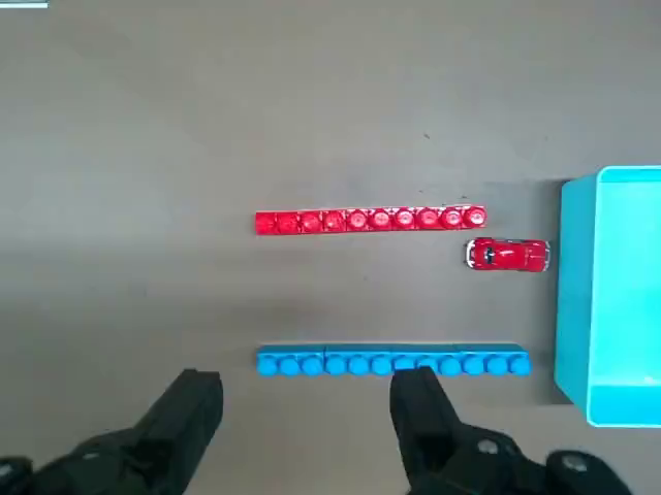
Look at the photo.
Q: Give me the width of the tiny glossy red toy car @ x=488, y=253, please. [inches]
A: 1.6 inches
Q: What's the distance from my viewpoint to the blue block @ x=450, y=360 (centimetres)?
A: 54.1 centimetres
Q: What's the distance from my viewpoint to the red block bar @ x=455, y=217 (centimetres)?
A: 52.6 centimetres
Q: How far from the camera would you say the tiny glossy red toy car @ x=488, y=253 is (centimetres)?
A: 55.6 centimetres
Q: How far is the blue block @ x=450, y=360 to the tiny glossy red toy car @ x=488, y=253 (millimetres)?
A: 157 millimetres
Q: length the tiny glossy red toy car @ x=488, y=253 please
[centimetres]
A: 11.0 centimetres
